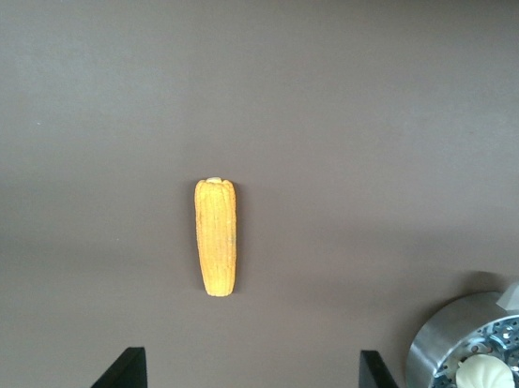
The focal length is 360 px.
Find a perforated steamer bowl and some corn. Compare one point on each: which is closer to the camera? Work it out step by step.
Perforated steamer bowl: pixel (512, 325), depth ≈ 54.2 cm
Corn: pixel (214, 192), depth ≈ 44.2 cm
Comparison: 44.2 < 54.2
Closer to the camera: corn
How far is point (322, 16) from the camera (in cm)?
44.1
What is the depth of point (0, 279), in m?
0.493
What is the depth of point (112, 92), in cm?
44.8
